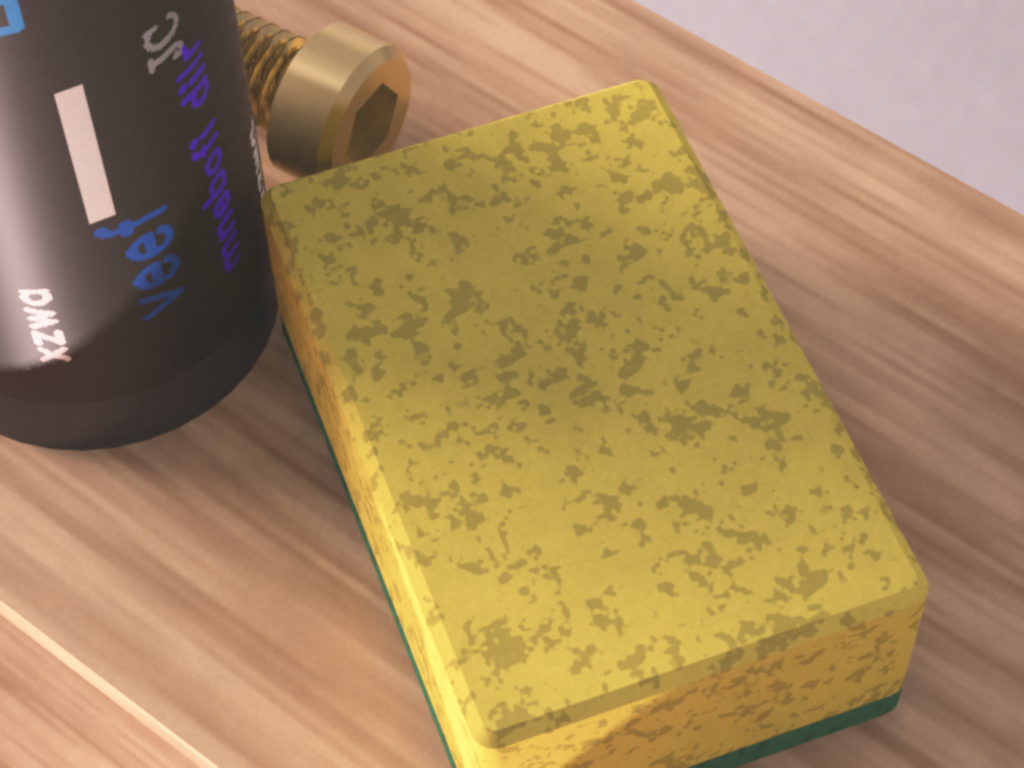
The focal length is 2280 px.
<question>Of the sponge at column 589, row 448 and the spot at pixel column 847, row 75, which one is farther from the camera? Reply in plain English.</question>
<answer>The spot at pixel column 847, row 75 is the farther one.</answer>
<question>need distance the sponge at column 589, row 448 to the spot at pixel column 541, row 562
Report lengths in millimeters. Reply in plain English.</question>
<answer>Best guess: 22 millimeters.</answer>
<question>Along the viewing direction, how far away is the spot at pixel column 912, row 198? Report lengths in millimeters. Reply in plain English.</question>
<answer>Around 443 millimeters.</answer>
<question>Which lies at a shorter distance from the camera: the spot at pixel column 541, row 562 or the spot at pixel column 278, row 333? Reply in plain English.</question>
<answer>The spot at pixel column 541, row 562 is nearer the lens.</answer>
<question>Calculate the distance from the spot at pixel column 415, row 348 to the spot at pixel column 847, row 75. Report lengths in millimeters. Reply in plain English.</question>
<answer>It comes to 1717 millimeters.</answer>
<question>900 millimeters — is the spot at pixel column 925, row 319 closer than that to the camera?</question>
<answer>yes</answer>
